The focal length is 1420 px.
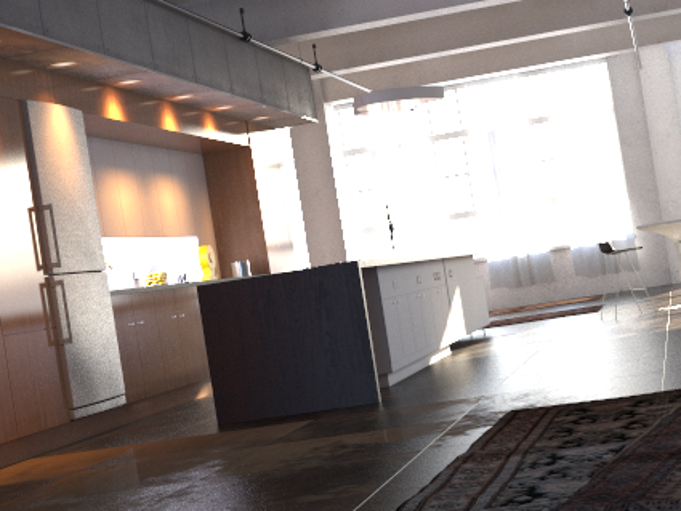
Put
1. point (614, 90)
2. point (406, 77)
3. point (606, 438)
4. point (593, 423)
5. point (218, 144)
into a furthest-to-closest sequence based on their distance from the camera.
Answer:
point (614, 90), point (406, 77), point (218, 144), point (593, 423), point (606, 438)

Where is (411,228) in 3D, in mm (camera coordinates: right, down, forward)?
(1165, -447, 23295)

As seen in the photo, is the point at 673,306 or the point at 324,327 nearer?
the point at 324,327

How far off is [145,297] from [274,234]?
4.10m

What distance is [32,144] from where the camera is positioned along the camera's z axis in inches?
398

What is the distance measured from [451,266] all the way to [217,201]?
2.94 metres

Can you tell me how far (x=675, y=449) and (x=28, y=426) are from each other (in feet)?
17.7

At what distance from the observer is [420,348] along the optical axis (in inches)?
465

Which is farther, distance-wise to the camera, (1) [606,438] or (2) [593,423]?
(2) [593,423]

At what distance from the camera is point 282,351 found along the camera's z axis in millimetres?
9634

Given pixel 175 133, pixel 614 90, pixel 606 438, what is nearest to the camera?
pixel 606 438

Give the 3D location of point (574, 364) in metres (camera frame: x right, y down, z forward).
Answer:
(1.67, 0.78, 10.02)

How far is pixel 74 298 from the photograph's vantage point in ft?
33.8

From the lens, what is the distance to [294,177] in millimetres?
23827

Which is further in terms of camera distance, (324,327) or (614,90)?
(614,90)

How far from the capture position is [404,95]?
49.5 ft

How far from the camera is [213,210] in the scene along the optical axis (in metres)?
15.5

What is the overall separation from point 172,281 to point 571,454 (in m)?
9.61

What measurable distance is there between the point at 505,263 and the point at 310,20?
8760 millimetres

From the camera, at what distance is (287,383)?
963 centimetres

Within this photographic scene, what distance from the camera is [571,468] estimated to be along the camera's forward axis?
204 inches

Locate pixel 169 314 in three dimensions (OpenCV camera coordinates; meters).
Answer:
(-1.46, 0.51, 12.26)

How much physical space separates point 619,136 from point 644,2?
5.86 metres
